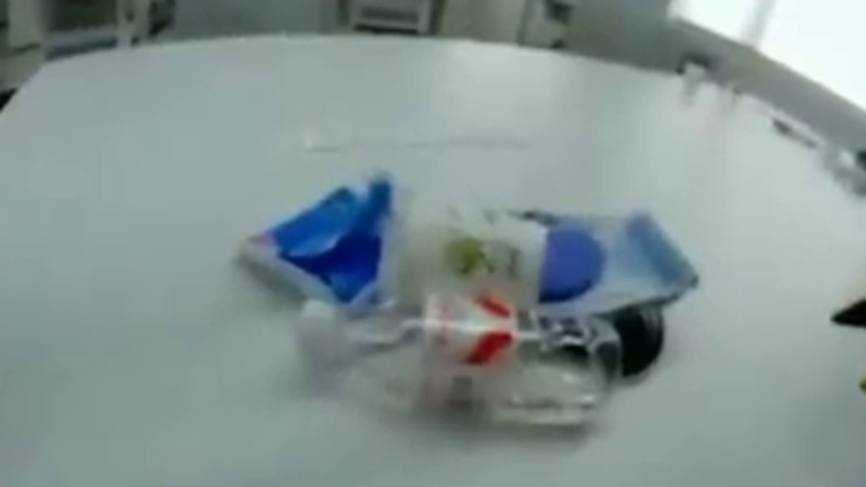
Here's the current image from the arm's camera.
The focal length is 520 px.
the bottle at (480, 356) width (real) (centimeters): 6
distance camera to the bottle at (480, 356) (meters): 0.26
